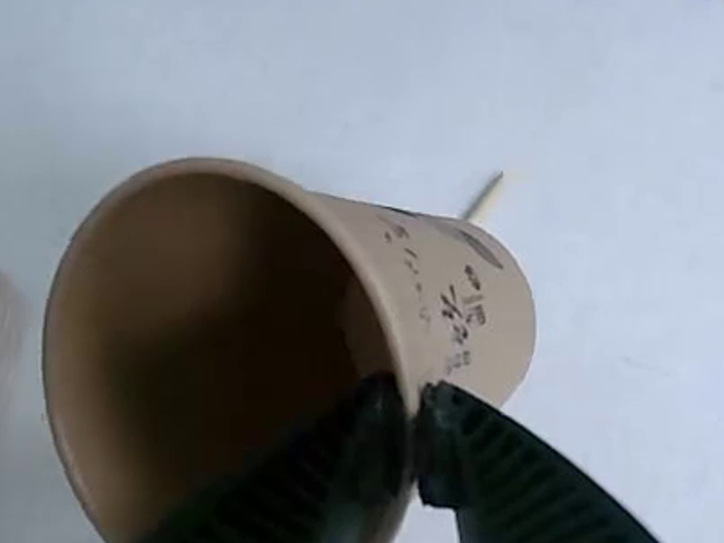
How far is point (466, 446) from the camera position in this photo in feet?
0.378

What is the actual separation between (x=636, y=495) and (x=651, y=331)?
0.190 feet

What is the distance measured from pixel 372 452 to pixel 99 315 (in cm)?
7.3

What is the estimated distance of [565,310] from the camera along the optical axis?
27.9 cm

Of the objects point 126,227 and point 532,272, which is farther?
point 532,272

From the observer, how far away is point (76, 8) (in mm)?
308

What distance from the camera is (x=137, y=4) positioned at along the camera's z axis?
311 mm

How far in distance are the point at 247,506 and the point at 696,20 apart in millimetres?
306

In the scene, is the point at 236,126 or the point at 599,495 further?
the point at 236,126

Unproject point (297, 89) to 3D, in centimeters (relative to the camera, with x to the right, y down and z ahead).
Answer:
(-2.3, -6.6, 30.3)

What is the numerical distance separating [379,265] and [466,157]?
6.61 inches

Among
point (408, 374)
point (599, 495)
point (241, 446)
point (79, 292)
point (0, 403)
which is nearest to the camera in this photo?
point (599, 495)

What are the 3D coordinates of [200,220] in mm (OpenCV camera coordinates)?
(-33, -10, 174)

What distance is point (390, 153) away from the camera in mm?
296

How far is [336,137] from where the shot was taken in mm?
297

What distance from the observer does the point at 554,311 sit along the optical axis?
27.8 centimetres

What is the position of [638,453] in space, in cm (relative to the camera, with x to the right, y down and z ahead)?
(9.3, 6.2, 26.3)

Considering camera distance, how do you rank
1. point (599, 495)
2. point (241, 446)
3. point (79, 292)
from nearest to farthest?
point (599, 495), point (79, 292), point (241, 446)

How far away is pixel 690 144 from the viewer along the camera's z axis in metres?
0.308

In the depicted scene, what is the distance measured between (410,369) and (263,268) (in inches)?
2.69

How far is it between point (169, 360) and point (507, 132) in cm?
17.1

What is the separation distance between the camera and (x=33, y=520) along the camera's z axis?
0.245 metres

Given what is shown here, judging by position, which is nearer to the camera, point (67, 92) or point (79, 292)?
point (79, 292)
